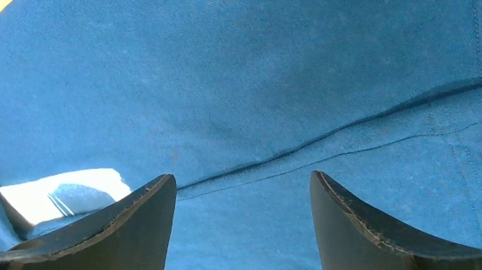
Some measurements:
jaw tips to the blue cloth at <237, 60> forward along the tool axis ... 6.9 centimetres
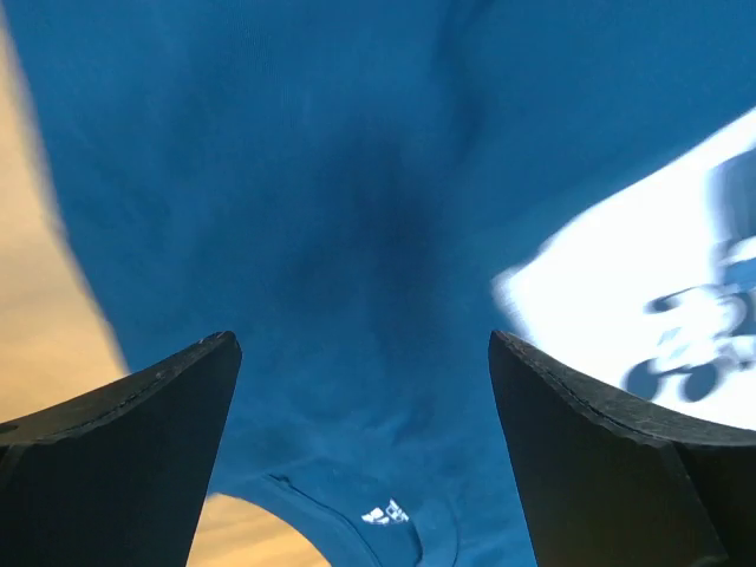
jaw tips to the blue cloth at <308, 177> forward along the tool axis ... 5.4 centimetres
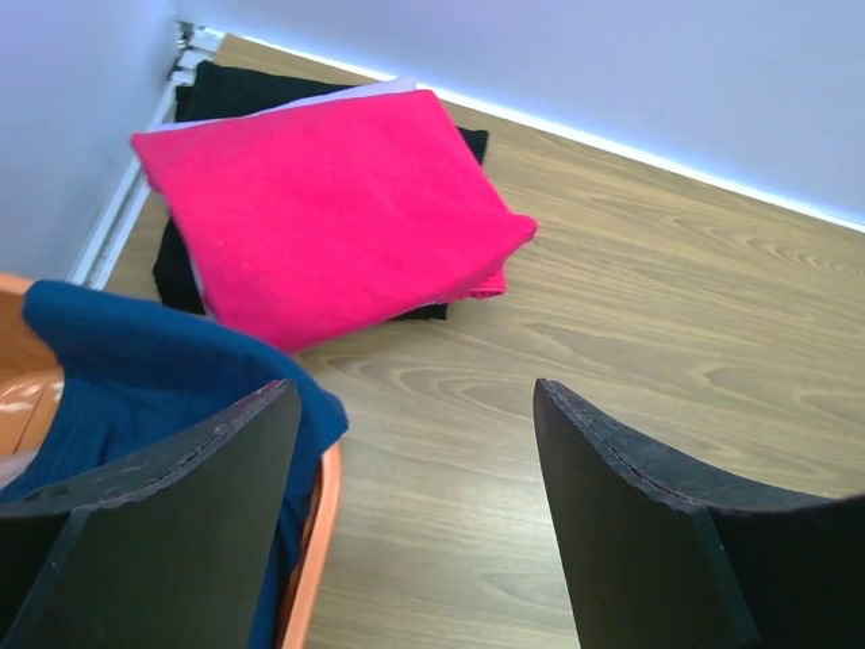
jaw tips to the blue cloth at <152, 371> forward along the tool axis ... 9.5 centimetres
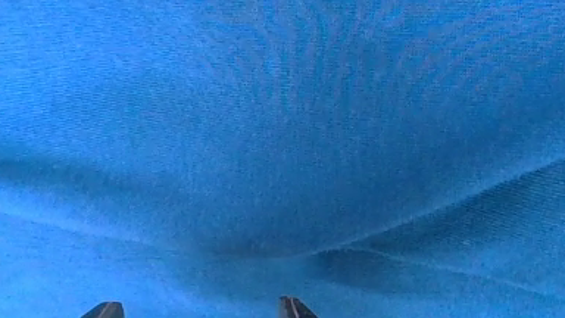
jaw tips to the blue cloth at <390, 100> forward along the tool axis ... 2.6 centimetres
